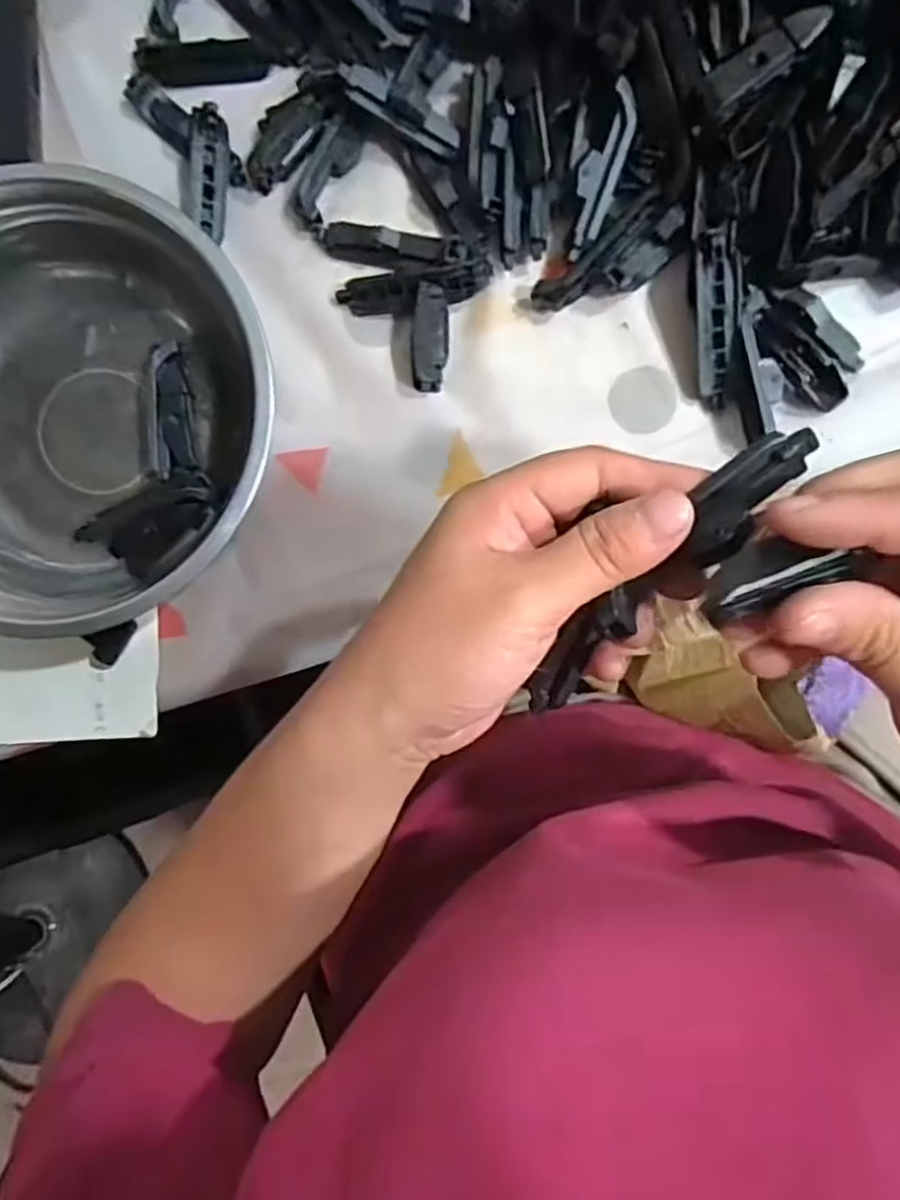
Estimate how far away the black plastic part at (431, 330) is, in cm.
35.5
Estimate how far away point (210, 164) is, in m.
0.366
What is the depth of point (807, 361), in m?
0.324
